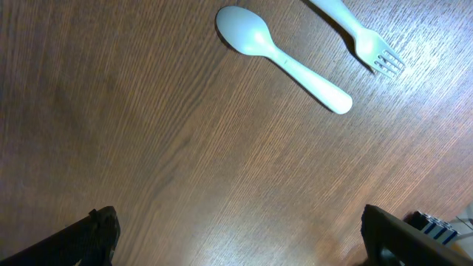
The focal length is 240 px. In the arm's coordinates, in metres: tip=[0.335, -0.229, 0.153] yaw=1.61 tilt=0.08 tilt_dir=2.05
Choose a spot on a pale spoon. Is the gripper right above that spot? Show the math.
Pale spoon: at (281, 54)
Going straight down, the gripper lands at: (223, 105)
Error right in the image ≈ 0.054 m
Error up in the image ≈ 0.050 m
Image right, in the arm's axes = (cos(yaw), sin(yaw)) = (cos(1.61), sin(1.61)) = (-0.039, 0.999)
Image up, in the arm's axes = (-sin(yaw), cos(yaw)) = (-0.999, -0.039)
Move = error right × image right + error up × image up = 0.054 × (-0.039, 0.999) + 0.050 × (-0.999, -0.039) = (-0.052, 0.052) m
Target = tip + move = (0.335, -0.229) + (-0.052, 0.052) = (0.283, -0.177) m
Distance to move = √((-0.052)² + 0.052²) = 0.074 m
Lined up (within 0.02 m)? 0.074 ≥ 0.02, so no
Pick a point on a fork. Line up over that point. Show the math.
Fork: at (366, 33)
Going straight down, the gripper lands at: (223, 105)
Error right in the image ≈ 0.132 m
Error up in the image ≈ 0.069 m
Image right, in the arm's axes = (cos(yaw), sin(yaw)) = (cos(1.61), sin(1.61)) = (-0.039, 0.999)
Image up, in the arm's axes = (-sin(yaw), cos(yaw)) = (-0.999, -0.039)
Move = error right × image right + error up × image up = 0.132 × (-0.039, 0.999) + 0.069 × (-0.999, -0.039) = (-0.074, 0.129) m
Target = tip + move = (0.335, -0.229) + (-0.074, 0.129) = (0.261, -0.100) m
Distance to move = √((-0.074)² + 0.129²) = 0.149 m
Lined up before the move (within 0.02 m)? 0.149 ≥ 0.02, so no
